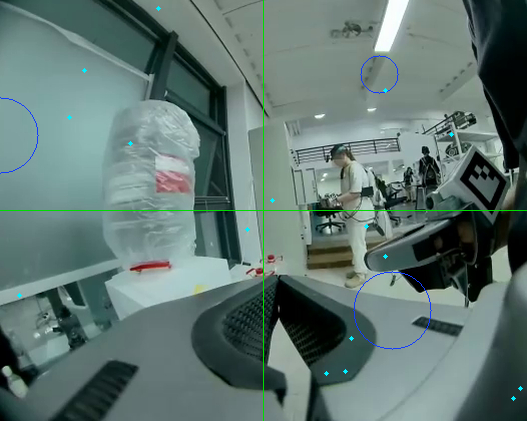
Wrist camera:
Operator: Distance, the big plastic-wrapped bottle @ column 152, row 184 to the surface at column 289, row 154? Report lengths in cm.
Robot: The distance is about 140 centimetres.
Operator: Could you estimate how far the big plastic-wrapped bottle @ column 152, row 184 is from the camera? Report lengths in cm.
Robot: 33 centimetres or so.
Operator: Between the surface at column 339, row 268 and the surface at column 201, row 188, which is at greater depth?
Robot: The surface at column 339, row 268 is the more distant one.
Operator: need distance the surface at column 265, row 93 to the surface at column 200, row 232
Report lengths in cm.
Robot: 253 centimetres
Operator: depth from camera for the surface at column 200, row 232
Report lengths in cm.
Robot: 176 centimetres.
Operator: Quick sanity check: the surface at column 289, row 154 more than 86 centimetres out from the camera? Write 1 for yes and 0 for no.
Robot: 1
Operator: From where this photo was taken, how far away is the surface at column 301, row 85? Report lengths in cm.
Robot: It's 211 centimetres away.
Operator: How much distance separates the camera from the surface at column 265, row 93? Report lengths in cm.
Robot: About 229 centimetres from the camera.
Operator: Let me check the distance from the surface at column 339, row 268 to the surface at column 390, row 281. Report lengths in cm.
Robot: Somewhere around 75 centimetres.
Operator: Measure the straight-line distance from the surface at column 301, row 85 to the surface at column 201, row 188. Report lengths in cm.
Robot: About 240 centimetres apart.
